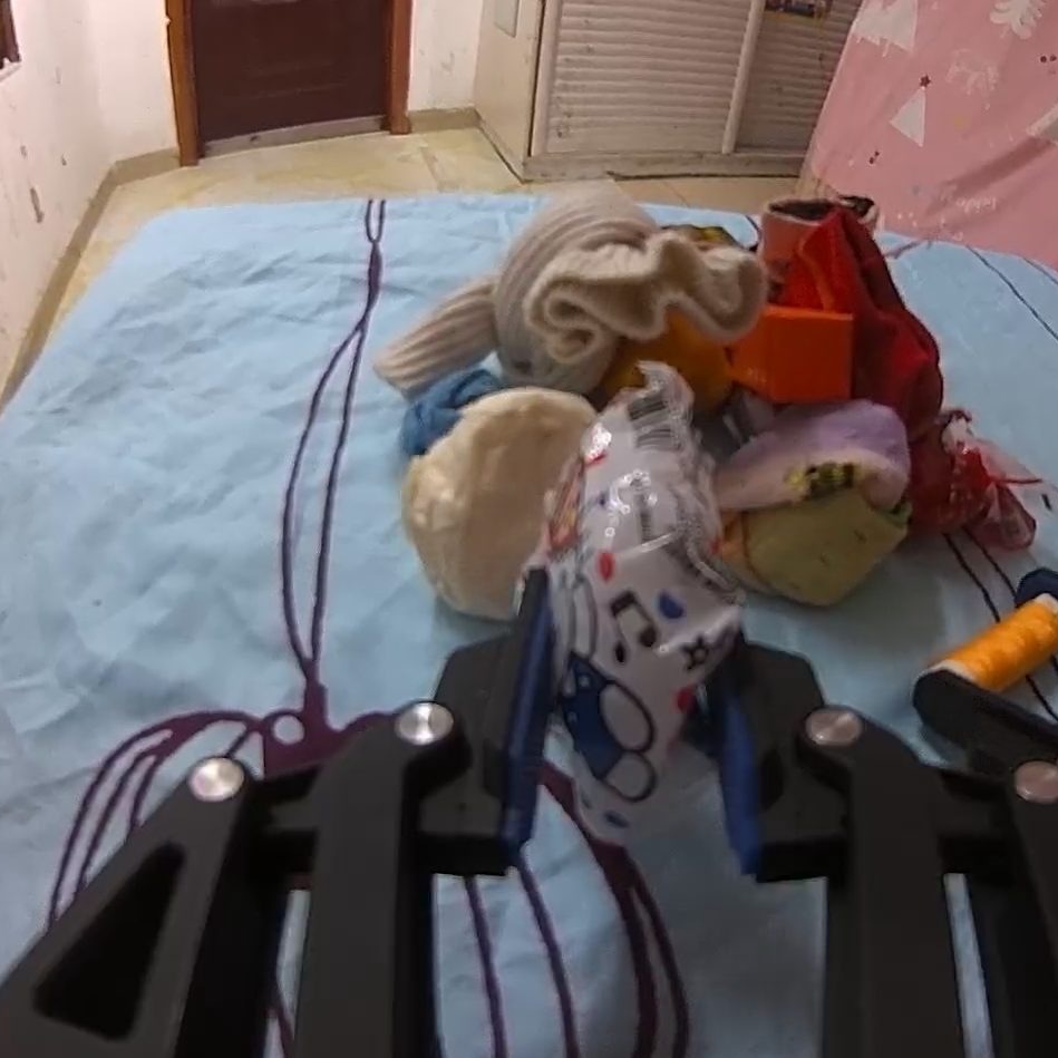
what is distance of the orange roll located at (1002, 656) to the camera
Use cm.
16 cm.

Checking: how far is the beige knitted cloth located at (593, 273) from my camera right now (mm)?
170 mm.

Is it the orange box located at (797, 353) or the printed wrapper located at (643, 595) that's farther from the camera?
The orange box.

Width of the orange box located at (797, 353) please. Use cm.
3 cm.

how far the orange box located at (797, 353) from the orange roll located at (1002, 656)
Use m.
0.10 m.

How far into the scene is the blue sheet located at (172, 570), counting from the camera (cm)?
16 cm.

